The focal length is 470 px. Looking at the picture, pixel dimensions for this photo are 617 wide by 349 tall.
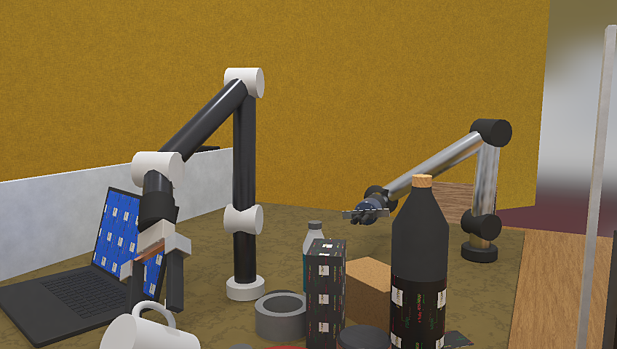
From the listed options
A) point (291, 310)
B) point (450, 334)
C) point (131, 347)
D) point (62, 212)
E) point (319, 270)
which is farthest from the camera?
point (62, 212)

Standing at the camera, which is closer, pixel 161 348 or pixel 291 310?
pixel 161 348

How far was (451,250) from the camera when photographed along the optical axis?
1340 millimetres

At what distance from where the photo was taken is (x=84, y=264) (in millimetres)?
1234

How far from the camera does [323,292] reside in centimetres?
78.0

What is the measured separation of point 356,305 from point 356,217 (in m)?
0.286

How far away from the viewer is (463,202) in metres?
2.591

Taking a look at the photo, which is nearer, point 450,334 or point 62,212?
point 450,334

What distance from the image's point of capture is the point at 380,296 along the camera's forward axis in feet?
2.742

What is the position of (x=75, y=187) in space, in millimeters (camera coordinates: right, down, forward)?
(-642, 37, 1281)

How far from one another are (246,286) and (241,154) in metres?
0.282

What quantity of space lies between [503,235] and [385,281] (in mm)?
780

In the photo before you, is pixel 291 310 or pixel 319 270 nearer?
pixel 319 270

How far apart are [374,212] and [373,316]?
1.165 ft

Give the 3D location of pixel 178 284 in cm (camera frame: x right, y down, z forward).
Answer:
(-18.0, 15.2, 64.3)

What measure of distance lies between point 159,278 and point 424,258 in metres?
0.562

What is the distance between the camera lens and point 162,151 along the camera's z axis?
814 mm

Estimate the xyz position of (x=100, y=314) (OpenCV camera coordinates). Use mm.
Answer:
(-410, 276, 916)

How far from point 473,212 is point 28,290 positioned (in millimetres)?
1097

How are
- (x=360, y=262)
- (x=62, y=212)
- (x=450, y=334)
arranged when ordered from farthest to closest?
(x=62, y=212) > (x=360, y=262) > (x=450, y=334)

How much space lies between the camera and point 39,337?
82.6cm

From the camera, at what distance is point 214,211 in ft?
5.998

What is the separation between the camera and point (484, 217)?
1220 mm
